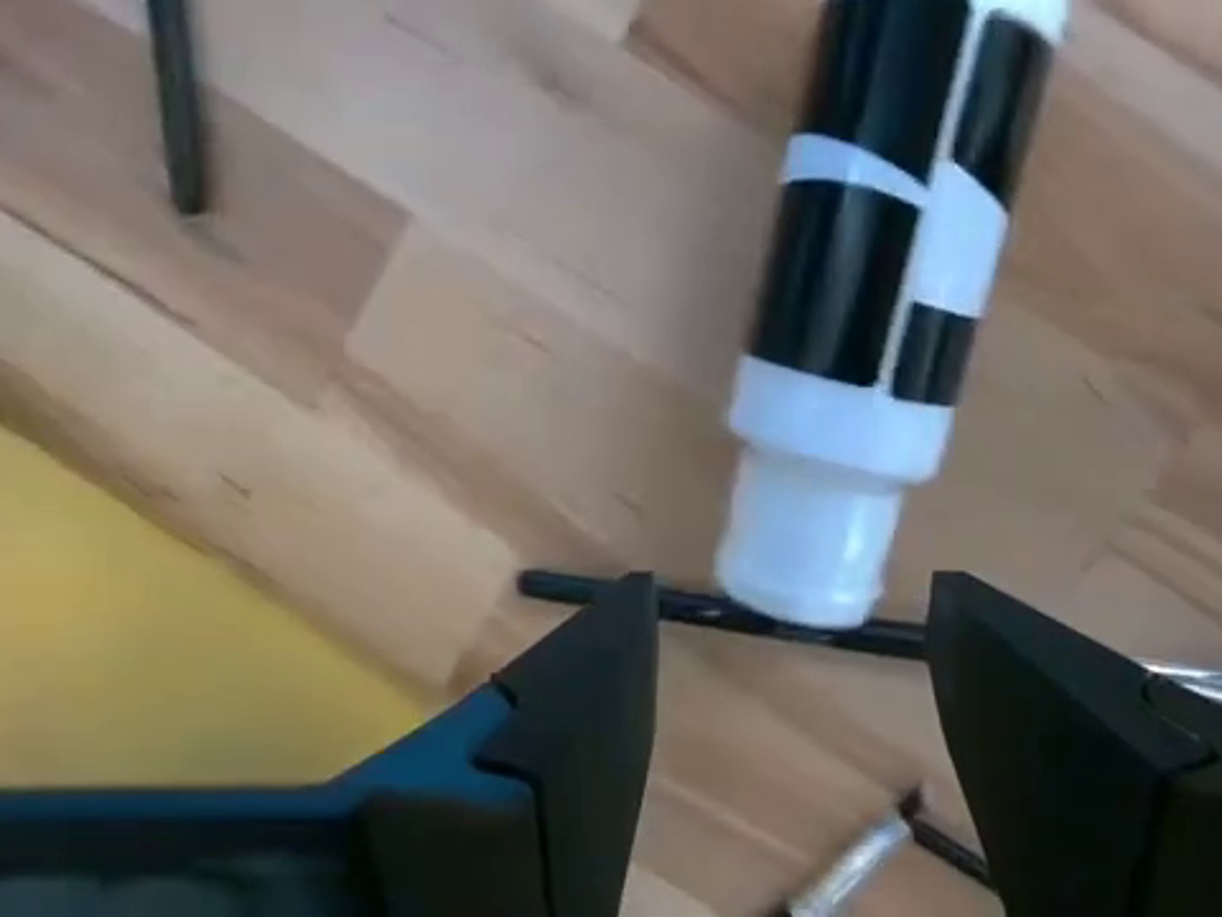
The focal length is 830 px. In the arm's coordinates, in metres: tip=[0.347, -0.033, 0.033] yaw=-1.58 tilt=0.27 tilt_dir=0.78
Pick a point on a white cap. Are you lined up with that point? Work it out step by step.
White cap: pixel (810, 531)
Going straight down, the gripper lands at: (817, 565)
Offset right in the image: about -0.001 m
Offset up in the image: about 0.005 m
Image right, in the arm's axes = (cos(yaw), sin(yaw)) = (cos(-1.58), sin(-1.58)) = (-0.009, -1.000)
Image up, in the arm's axes = (-sin(yaw), cos(yaw)) = (1.000, -0.009)
Move = offset right * image right + offset up * image up = -0.001 * (-0.009, -1.000) + 0.005 * (1.000, -0.009) = (0.005, 0.001) m
Target = tip + move = (0.347, -0.033) + (0.005, 0.001) = (0.352, -0.032) m
Distance to move = sqrt(0.005^2 + 0.001^2) = 0.005 m
Lined up (within 0.02 m)? 0.005 < 0.02, so yes
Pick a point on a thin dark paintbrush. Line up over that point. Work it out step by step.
Thin dark paintbrush: pixel (693, 610)
Going straight down, the gripper lands at: (817, 565)
Offset right in the image: about -0.026 m
Offset up in the image: about -0.019 m
Image right, in the arm's axes = (cos(yaw), sin(yaw)) = (cos(-1.58), sin(-1.58)) = (-0.009, -1.000)
Image up, in the arm's axes = (-sin(yaw), cos(yaw)) = (1.000, -0.009)
Move = offset right * image right + offset up * image up = -0.026 * (-0.009, -1.000) + (-0.019) * (1.000, -0.009) = (-0.019, 0.026) m
Target = tip + move = (0.347, -0.033) + (-0.019, 0.026) = (0.328, -0.007) m
Distance to move = sqrt((-0.019)^2 + 0.026^2) = 0.032 m
Lined up already (within 0.02 m)? 0.032 >= 0.02, so no
